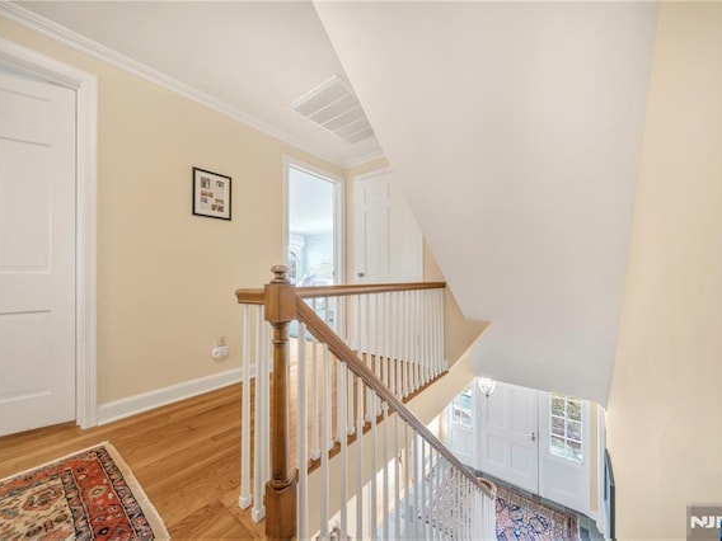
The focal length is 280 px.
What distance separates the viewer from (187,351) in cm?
218

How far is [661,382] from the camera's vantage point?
3.32 ft

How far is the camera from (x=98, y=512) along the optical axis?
113 centimetres

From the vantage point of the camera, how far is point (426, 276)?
2.98 meters

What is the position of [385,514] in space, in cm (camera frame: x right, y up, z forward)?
(10, -101, 118)

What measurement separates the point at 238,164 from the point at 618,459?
11.9 feet

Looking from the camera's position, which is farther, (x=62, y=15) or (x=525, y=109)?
(x=62, y=15)

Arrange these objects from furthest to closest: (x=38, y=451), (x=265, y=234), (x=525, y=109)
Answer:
(x=265, y=234), (x=38, y=451), (x=525, y=109)

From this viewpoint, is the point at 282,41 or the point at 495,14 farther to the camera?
the point at 282,41

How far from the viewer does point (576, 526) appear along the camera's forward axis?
372 cm

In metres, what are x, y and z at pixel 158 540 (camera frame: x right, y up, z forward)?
(-0.73, -0.97, 1.02)

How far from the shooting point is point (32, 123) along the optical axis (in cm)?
164

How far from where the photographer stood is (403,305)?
2.22m

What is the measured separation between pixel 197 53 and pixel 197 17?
31cm

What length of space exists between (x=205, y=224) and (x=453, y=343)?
98.1 inches

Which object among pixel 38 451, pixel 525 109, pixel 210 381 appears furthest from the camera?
pixel 210 381

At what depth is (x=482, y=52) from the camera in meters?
1.20

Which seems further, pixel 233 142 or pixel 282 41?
pixel 233 142

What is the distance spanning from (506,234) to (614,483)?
201 centimetres

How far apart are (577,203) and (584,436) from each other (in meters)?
4.15

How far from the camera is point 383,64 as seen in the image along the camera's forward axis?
54.4 inches

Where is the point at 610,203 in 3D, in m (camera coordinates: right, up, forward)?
(1.23, 0.33, 1.39)

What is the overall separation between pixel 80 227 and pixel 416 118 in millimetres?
2109
